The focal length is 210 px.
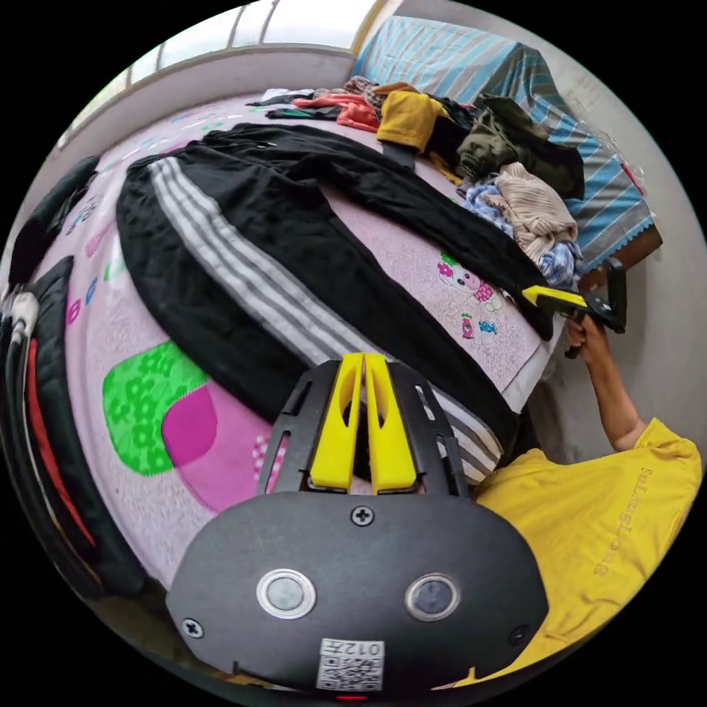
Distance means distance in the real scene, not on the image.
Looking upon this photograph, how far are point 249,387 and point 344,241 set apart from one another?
0.606 ft

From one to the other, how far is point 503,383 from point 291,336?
0.27 metres

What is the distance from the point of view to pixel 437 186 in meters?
0.38

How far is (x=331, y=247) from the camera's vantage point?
211 millimetres

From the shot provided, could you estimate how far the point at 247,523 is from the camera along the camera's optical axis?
42mm

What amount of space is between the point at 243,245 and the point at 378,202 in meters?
0.21

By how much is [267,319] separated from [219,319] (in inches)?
1.78

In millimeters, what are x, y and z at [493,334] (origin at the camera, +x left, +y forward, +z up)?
(-198, 259, 36)

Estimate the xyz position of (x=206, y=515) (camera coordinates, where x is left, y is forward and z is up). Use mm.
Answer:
(123, 115, -129)

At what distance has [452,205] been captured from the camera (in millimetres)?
321

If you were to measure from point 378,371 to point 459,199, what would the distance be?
54.4 cm

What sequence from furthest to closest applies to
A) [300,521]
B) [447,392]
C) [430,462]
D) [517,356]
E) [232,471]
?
1. [517,356]
2. [447,392]
3. [232,471]
4. [430,462]
5. [300,521]

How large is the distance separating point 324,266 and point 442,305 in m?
0.15

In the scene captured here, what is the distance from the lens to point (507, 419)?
203mm

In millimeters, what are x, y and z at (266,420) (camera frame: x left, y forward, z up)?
(70, 153, -48)

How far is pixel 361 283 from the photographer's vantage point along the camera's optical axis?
0.20 metres

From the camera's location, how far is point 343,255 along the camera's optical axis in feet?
0.69

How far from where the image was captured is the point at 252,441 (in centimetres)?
14.7

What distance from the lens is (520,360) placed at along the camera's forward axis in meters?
0.26

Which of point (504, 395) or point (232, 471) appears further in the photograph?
point (504, 395)

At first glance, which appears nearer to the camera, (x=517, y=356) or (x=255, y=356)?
(x=255, y=356)

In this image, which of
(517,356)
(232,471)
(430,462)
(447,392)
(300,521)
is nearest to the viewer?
(300,521)

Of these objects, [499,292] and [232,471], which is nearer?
[232,471]
